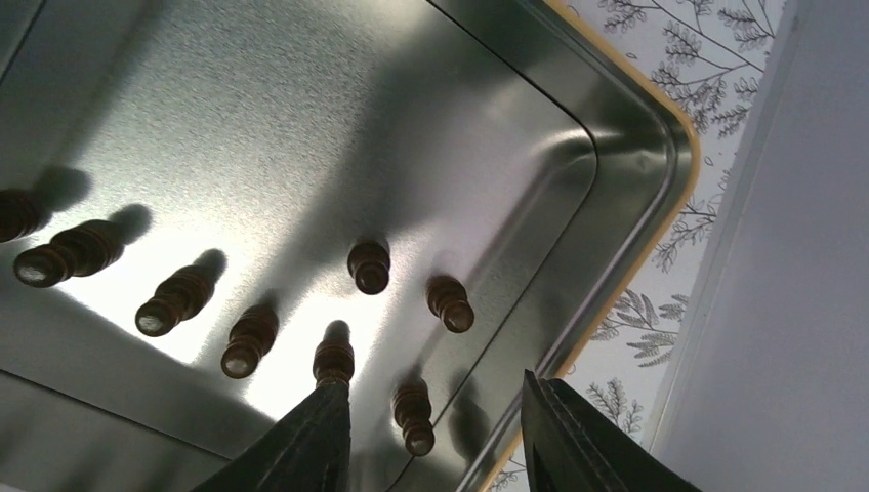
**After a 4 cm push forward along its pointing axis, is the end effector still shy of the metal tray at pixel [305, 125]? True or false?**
True

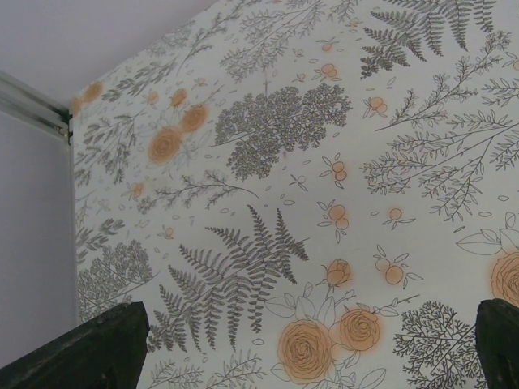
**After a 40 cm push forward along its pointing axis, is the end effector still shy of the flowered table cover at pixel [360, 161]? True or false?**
False

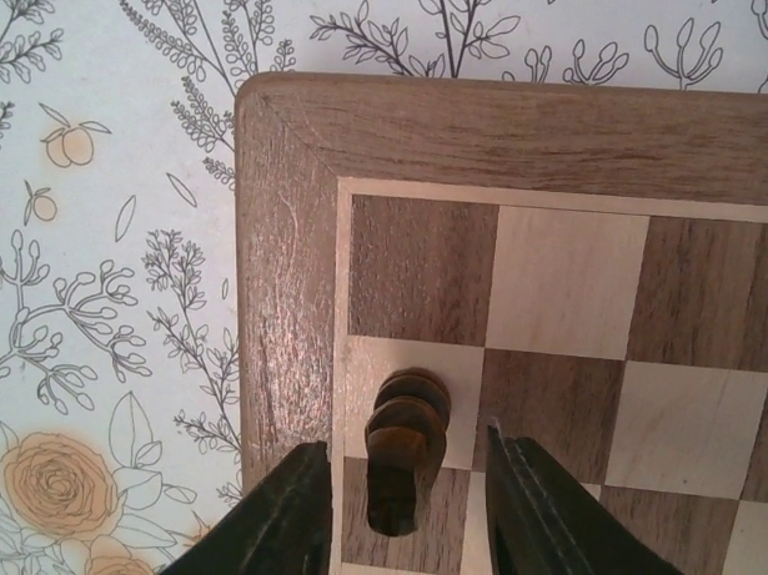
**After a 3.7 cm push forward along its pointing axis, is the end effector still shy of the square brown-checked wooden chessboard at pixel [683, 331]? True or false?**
False

